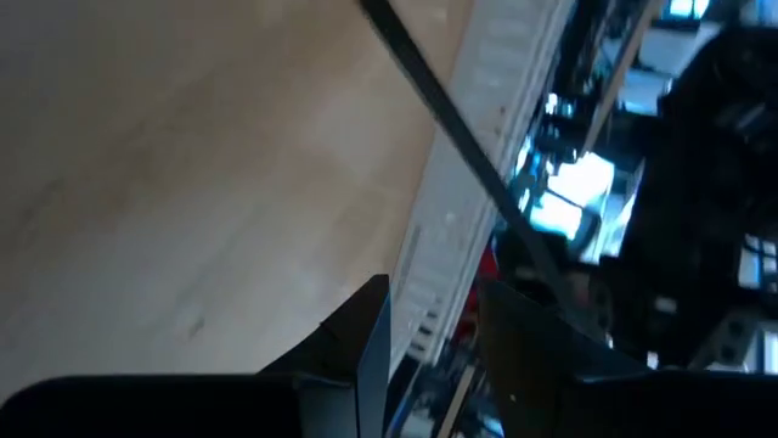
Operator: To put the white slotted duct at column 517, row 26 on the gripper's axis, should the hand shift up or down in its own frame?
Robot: Shift up.
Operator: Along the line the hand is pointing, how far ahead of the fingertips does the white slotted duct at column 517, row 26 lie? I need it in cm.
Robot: The white slotted duct at column 517, row 26: 15.1 centimetres.
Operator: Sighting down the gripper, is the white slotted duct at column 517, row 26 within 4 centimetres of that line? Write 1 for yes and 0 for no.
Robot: 0
